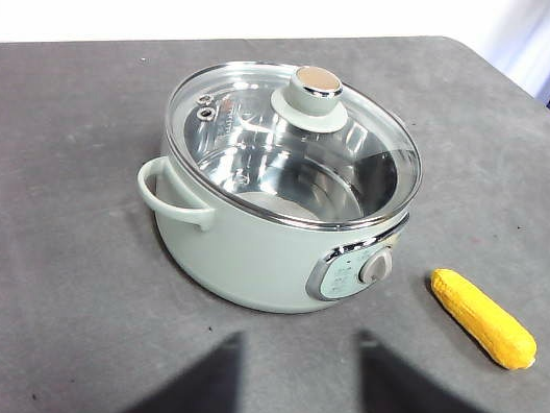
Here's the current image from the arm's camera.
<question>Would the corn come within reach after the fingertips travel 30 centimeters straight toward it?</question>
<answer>Nope.</answer>
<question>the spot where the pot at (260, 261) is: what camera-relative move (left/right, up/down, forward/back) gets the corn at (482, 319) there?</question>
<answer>21.8 centimeters left, then 6.1 centimeters up, then 9.5 centimeters back.</answer>
